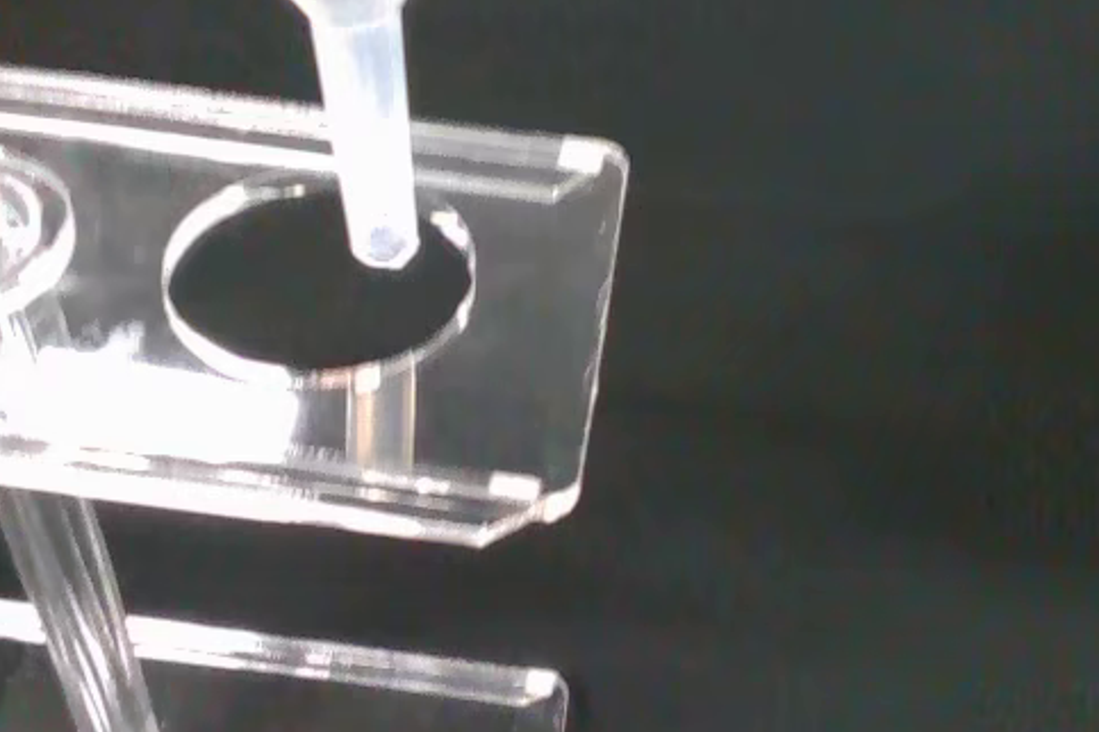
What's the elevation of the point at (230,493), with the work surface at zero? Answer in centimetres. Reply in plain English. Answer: The point at (230,493) is 17.9 centimetres above the work surface.
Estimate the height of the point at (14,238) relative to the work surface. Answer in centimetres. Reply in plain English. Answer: The point at (14,238) is 18.6 centimetres above the work surface.
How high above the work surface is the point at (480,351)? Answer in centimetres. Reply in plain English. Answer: The point at (480,351) is 18.6 centimetres above the work surface.
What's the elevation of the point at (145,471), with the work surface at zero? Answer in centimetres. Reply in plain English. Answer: Measured up from the work surface, the point at (145,471) is at 18.0 centimetres.
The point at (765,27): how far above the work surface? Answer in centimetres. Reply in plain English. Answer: The point at (765,27) is 0.0 centimetres above the work surface.
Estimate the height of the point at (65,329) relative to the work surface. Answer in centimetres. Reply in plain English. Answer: The point at (65,329) is 18.4 centimetres above the work surface.
